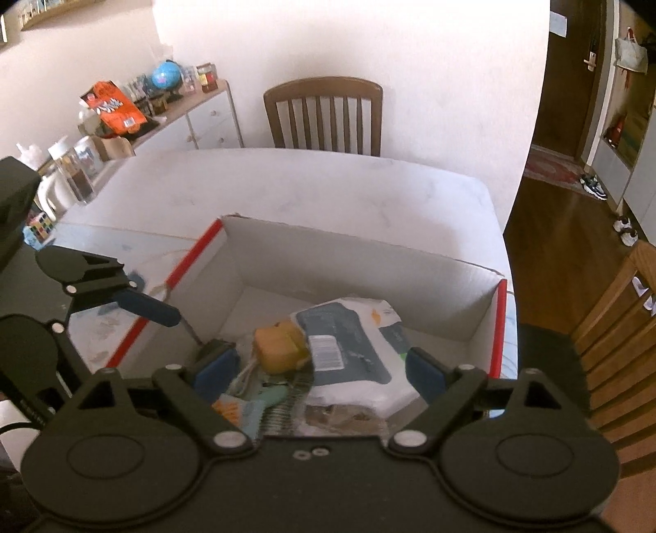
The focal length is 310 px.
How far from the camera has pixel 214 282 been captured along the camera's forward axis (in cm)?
31.2

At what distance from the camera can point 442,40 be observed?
2.459ft

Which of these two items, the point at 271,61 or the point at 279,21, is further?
the point at 271,61

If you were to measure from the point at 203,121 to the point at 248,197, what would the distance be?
0.83 metres

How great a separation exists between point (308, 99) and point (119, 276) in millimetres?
1122

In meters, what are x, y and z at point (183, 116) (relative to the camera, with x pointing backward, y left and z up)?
(-0.947, 0.530, 0.620)

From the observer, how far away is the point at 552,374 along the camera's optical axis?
21.30 inches

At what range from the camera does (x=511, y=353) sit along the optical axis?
0.914 feet

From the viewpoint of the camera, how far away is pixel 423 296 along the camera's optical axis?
0.889 feet

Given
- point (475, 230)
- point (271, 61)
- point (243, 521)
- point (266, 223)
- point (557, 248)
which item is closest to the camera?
point (243, 521)

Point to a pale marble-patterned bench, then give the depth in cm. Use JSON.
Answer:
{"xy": [328, 184], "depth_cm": 51.0}

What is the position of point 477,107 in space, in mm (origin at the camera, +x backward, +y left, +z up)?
(-898, -578, 644)

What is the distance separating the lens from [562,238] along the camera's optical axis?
55.94 inches

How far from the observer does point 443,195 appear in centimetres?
46.9

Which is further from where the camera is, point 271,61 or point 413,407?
point 271,61

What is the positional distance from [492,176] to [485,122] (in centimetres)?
24.8

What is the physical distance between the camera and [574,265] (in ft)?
4.22

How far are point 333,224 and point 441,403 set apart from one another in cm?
38.4
